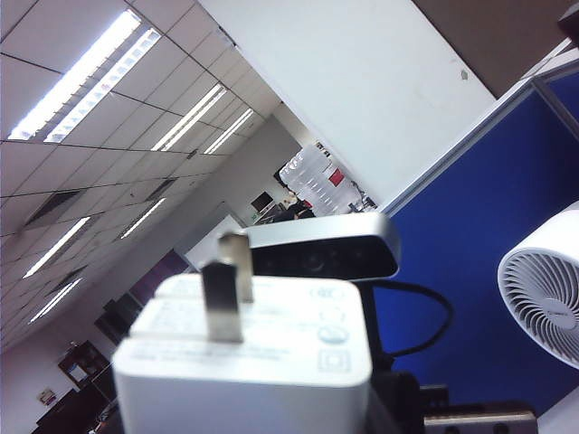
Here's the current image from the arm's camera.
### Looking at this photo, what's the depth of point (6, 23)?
Roughly 2.089 metres.

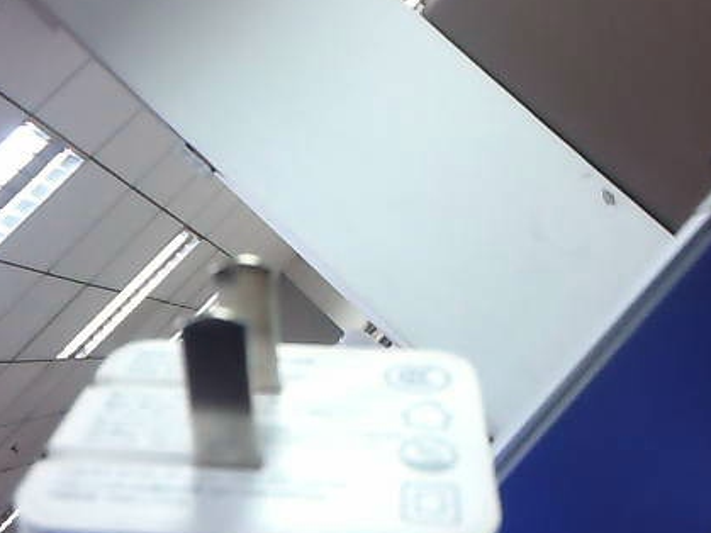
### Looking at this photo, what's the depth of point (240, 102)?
Roughly 2.168 metres.

